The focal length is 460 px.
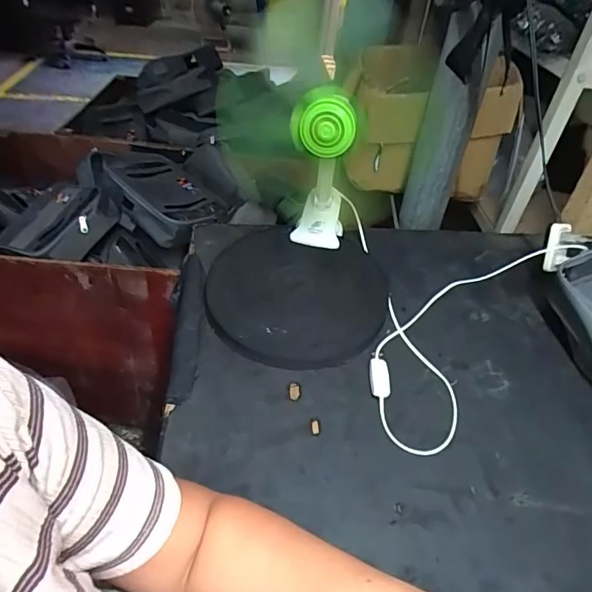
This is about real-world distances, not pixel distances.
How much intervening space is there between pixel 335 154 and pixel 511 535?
50.9 centimetres

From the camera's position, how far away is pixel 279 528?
0.313 m

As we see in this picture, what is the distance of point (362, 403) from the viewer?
1.946ft

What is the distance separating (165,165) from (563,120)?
102.7cm

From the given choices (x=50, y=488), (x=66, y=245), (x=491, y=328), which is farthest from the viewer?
(x=66, y=245)

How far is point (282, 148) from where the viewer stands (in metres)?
1.413

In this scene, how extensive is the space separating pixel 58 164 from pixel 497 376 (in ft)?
4.592

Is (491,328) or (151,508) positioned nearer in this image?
(151,508)

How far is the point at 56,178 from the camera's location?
4.707ft

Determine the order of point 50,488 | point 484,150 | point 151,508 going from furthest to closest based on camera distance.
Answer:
point 484,150 → point 151,508 → point 50,488

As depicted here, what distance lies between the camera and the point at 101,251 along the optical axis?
1102 mm

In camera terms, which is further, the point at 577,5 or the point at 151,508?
the point at 577,5

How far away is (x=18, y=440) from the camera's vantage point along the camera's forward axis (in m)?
0.211

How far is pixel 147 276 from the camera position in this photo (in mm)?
985

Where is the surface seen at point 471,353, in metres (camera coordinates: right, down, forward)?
(0.259, 0.085, 0.676)

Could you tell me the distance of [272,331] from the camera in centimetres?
64.2

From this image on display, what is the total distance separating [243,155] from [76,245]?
65.7 centimetres

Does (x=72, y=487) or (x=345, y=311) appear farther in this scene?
(x=345, y=311)

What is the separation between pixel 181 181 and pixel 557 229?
87.6 centimetres

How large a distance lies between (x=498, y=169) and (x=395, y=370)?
1.314m

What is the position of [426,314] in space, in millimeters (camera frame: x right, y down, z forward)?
(206, 29, 725)

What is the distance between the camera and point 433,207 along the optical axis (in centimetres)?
116.7

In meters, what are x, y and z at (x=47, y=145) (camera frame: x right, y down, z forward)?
(-0.778, -0.471, 1.434)
